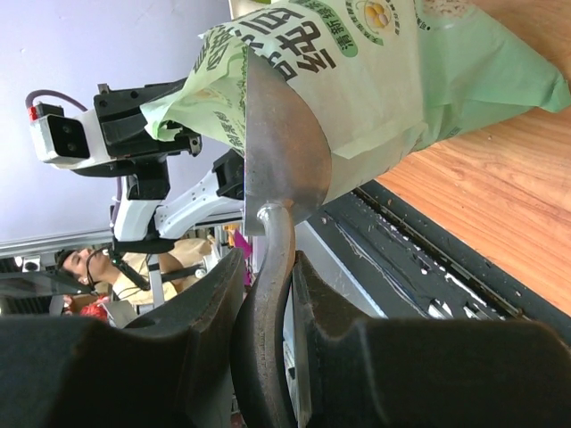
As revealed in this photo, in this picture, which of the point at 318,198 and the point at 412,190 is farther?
the point at 412,190

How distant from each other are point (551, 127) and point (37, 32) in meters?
0.847

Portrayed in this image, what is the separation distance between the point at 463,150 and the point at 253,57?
0.236m

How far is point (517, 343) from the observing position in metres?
0.032

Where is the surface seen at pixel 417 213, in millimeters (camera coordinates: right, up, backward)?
(150, -2, -385)

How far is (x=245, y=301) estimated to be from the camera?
0.110m

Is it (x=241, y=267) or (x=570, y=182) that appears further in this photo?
(x=570, y=182)

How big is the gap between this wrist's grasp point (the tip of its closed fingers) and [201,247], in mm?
1668

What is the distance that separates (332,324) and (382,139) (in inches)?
4.96

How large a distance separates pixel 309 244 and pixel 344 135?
0.507m

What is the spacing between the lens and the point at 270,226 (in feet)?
0.447

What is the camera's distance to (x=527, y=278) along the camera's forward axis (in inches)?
10.44

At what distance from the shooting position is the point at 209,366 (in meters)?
0.077

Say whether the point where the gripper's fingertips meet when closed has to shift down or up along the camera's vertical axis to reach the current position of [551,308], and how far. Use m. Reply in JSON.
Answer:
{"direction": "down", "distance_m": 0.055}

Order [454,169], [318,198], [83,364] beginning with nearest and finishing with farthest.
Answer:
[83,364] < [318,198] < [454,169]

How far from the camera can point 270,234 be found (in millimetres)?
132

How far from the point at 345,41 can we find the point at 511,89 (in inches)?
4.35

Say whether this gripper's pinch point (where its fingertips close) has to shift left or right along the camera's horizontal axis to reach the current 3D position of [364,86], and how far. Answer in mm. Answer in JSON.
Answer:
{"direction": "right", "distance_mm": 46}

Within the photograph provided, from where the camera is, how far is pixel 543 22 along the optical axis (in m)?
0.232

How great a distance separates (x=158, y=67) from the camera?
0.771 meters

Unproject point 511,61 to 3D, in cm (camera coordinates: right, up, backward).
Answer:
(12.8, 8.5, -19.3)

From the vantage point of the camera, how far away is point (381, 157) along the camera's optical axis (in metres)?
0.184

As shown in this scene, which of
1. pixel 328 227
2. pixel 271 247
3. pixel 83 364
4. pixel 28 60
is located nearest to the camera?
pixel 83 364

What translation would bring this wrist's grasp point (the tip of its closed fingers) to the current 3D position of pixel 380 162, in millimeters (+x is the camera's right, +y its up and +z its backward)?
(59, 46, -38)

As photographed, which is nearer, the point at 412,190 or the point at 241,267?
the point at 241,267

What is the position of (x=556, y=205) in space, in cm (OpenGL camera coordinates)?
(19.1, 0.4, -23.9)

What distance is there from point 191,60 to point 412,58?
2.344ft
